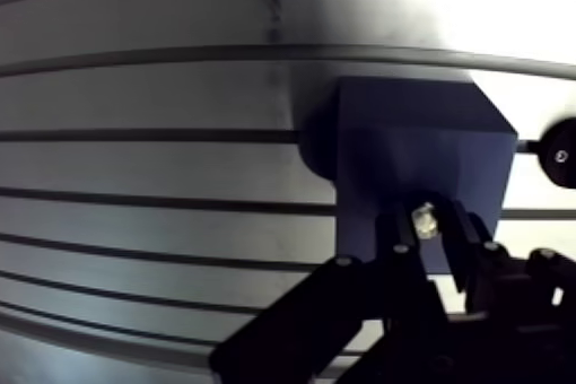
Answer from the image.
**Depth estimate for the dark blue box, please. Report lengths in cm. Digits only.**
17

